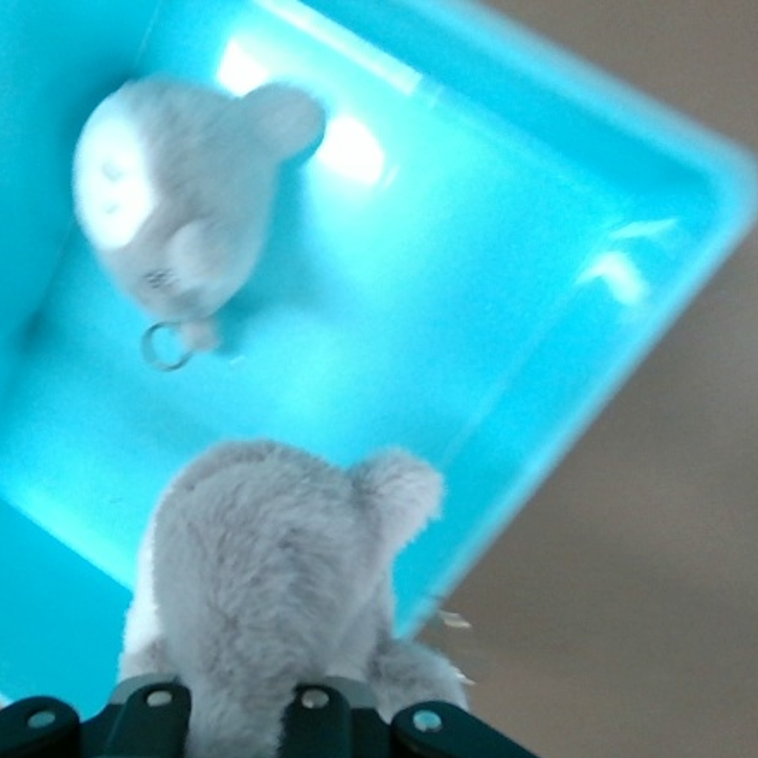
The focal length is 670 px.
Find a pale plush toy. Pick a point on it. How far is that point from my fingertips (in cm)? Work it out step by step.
Where the fingertips would meet: pixel (253, 673), depth ≈ 16.4 cm
Pale plush toy: pixel (176, 159), depth ≈ 23.5 cm
Ahead = object depth - fingertip depth = 23.5 - 16.4 = 7.1 cm
Right of the fingertips ≈ -3.1 cm
Down from the fingertips ≈ -15.4 cm
Total distance = √(ahead² + right² + down²) = √(7.1² + (-3.1)² + (-15.4)²) = 17.2 cm
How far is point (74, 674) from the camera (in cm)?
32.6
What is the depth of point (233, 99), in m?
0.264
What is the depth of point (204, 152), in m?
0.240
